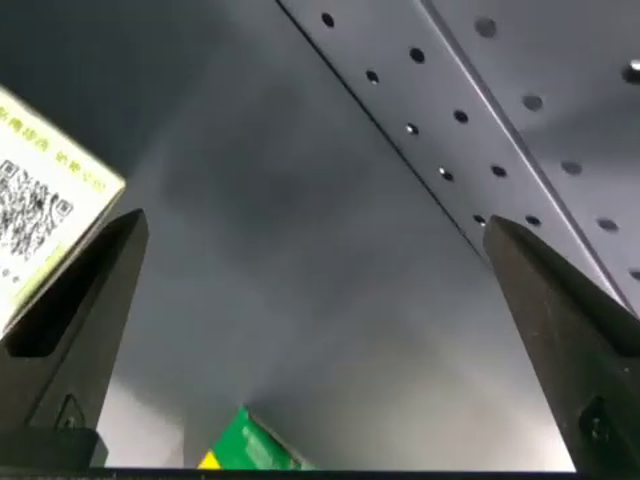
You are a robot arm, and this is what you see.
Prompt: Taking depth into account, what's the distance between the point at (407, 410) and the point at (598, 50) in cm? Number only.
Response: 15.6

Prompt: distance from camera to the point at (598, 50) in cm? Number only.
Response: 11.0

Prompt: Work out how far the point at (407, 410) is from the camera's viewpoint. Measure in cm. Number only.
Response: 20.1

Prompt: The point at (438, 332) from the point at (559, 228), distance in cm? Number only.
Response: 7.0

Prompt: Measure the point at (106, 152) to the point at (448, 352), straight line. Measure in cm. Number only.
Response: 17.0

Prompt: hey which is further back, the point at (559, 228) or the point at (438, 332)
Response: point at (438, 332)

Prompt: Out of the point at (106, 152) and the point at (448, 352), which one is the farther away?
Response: point at (448, 352)

